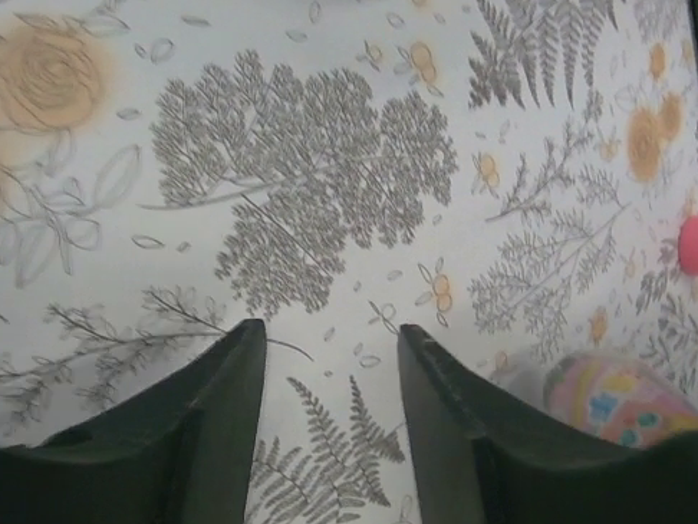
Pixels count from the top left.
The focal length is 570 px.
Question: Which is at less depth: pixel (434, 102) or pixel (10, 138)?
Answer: pixel (10, 138)

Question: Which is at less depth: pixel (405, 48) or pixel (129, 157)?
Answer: pixel (129, 157)

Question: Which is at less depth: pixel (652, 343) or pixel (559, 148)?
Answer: pixel (559, 148)

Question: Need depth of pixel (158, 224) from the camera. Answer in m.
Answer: 0.167m

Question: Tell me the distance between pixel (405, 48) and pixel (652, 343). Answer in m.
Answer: 0.271m

